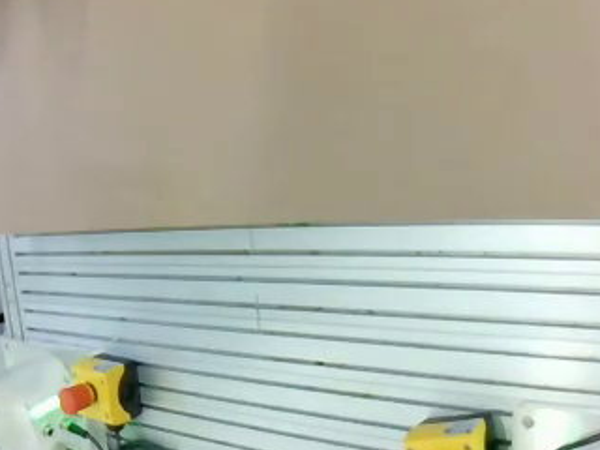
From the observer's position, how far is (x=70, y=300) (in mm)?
937

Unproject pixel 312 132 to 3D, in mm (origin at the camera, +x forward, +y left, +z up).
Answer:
(523, -10, 72)

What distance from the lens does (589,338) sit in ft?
1.823

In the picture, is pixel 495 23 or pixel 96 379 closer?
pixel 495 23

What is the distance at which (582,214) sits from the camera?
420mm

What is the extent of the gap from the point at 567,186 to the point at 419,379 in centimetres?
29.7

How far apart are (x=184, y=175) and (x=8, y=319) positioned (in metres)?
0.609

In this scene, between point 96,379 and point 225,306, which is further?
point 96,379

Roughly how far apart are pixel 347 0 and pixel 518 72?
0.138 meters

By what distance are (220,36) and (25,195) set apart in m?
0.328

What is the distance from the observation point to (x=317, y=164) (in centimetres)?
52.5

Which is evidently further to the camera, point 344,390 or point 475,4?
point 344,390

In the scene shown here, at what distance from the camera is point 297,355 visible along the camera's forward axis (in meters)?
0.734

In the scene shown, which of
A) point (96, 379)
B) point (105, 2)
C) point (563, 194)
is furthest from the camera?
point (96, 379)

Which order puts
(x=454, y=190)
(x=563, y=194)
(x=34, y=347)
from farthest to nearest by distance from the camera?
(x=34, y=347), (x=454, y=190), (x=563, y=194)

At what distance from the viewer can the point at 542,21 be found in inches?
16.37

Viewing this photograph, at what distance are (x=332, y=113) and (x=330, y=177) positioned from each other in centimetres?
4.9

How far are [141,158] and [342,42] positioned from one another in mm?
232

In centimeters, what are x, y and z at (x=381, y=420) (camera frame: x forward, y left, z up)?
(68.5, -8.7, -20.2)

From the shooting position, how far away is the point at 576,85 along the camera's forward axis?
411mm

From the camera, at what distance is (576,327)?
1.842 feet

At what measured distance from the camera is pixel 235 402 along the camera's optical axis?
793mm

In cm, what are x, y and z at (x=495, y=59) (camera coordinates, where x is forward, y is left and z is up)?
(43.7, -13.1, 11.3)
